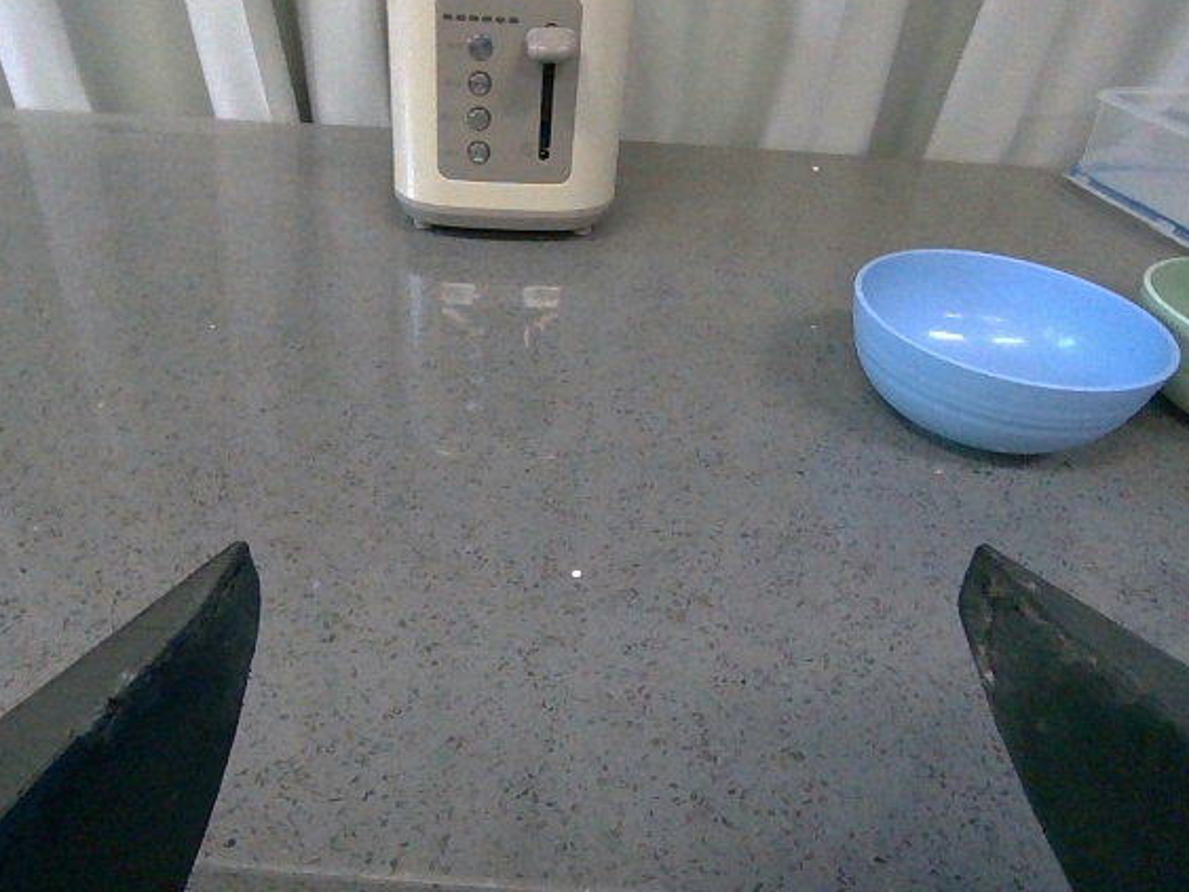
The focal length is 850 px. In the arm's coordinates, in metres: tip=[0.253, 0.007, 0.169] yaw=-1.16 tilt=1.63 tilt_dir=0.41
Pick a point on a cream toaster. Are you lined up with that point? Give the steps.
Cream toaster: at (507, 3)
Spot straight below the gripper: below the image
Gap right in the image ≈ -0.017 m
Gap up in the image ≈ 0.442 m
Image right, in the arm's axes = (cos(yaw), sin(yaw)) = (cos(-1.16), sin(-1.16)) = (0.399, -0.917)
Image up, in the arm's axes = (-sin(yaw), cos(yaw)) = (0.917, 0.399)
Move = gap right × image right + gap up × image up = -0.017 × (0.399, -0.917) + 0.442 × (0.917, 0.399) = (0.399, 0.192) m
Goal = tip + move = (0.253, 0.007) + (0.399, 0.192) = (0.652, 0.199) m
Length of the move = √(0.399² + 0.192²) = 0.443 m
Lined up (within 0.02 m)? 0.443 ≥ 0.02, so no
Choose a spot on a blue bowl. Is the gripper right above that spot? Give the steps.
Blue bowl: at (1004, 354)
Spot straight below the gripper: below the image
Gap right in the image ≈ 0.239 m
Gap up in the image ≈ 0.305 m
Image right, in the arm's axes = (cos(yaw), sin(yaw)) = (cos(-1.16), sin(-1.16)) = (0.399, -0.917)
Image up, in the arm's axes = (-sin(yaw), cos(yaw)) = (0.917, 0.399)
Move = gap right × image right + gap up × image up = 0.239 × (0.399, -0.917) + 0.305 × (0.917, 0.399) = (0.375, -0.097) m
Goal = tip + move = (0.253, 0.007) + (0.375, -0.097) = (0.628, -0.090) m
Length of the move = √(0.375² + (-0.097)²) = 0.387 m
Lined up (within 0.02 m)? 0.387 ≥ 0.02, so no
